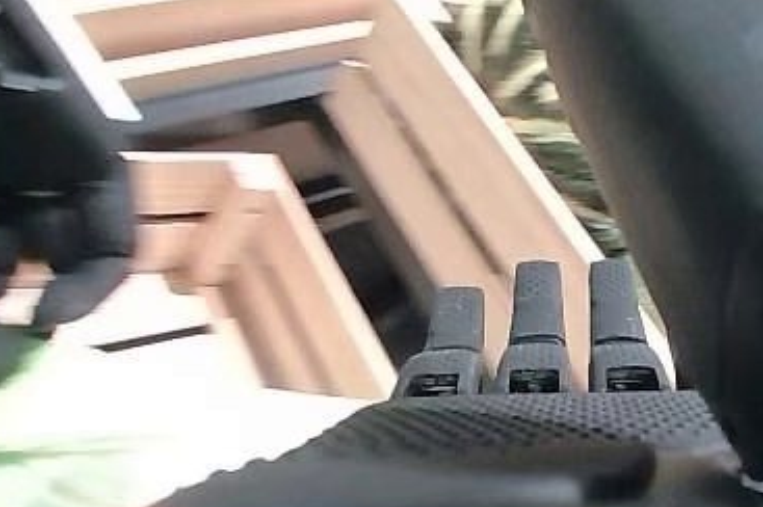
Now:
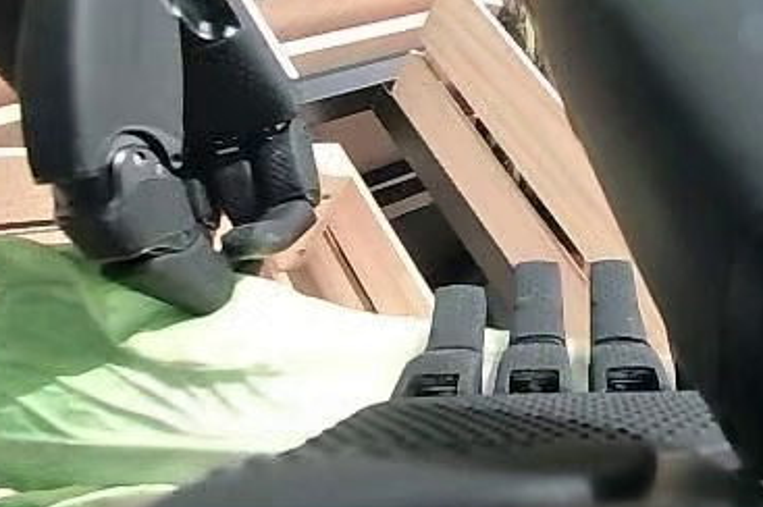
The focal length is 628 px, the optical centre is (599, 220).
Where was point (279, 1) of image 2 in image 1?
[210, 1]
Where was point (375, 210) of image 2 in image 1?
[307, 224]
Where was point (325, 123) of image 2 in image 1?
[255, 132]
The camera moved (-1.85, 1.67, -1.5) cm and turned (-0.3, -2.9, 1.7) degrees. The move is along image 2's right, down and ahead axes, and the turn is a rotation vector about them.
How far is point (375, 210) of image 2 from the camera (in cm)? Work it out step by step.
In image 1: (307, 224)
Lens distortion: small
Without the rotation = (307, 224) rotated by (0.3, 2.9, -1.7) degrees = (345, 229)
Shift in x = 345 - 375 = -30 px
Pixels from centre = 345 - 599 = -254 px
Depth = (focal length × move right - pixels from centre × move ahead) / shift = (628 × (-1.85) - (-254) × (-1.5)) / (-30) = (-1161.8 - 381) / (-30) = -1542.8 / (-30) = 51.4 cm
